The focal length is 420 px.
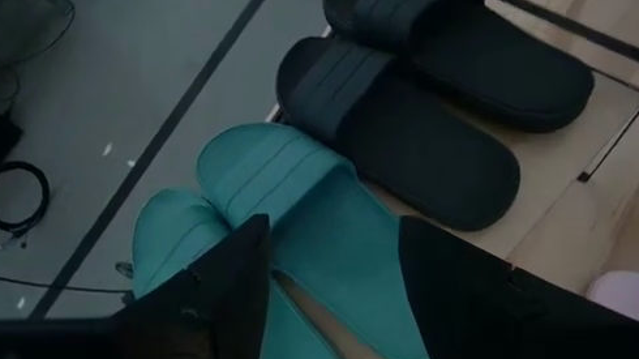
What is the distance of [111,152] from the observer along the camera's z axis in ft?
5.92

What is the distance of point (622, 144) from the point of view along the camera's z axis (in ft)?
1.50

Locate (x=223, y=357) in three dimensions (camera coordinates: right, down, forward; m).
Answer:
(-0.015, 0.027, 0.064)

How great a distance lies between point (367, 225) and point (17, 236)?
78.39 inches

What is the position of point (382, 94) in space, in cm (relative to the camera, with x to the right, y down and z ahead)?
(5.4, -7.3, 36.5)

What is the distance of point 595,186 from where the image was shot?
452 millimetres

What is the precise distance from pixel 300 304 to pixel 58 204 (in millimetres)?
1831

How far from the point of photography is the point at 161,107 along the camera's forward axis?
71.39 inches

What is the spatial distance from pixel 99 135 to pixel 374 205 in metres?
1.86

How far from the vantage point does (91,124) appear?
1.90 m

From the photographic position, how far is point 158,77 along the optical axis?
188.6cm

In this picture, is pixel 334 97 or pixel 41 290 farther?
pixel 41 290

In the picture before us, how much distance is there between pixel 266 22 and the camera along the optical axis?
1.82 meters

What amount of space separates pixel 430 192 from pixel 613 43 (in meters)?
0.35

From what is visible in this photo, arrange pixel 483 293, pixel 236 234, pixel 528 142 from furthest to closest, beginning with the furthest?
pixel 528 142, pixel 236 234, pixel 483 293

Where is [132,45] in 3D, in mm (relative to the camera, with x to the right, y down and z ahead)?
(-931, -667, 2019)

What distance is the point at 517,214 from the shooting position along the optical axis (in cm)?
32.6

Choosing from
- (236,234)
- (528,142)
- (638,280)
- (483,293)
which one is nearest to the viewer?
(483,293)

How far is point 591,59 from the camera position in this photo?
50.1 cm

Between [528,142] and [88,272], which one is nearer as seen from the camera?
[528,142]

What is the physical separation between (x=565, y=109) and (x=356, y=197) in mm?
165

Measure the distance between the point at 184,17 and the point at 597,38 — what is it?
187.5 cm

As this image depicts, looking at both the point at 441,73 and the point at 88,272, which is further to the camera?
the point at 88,272
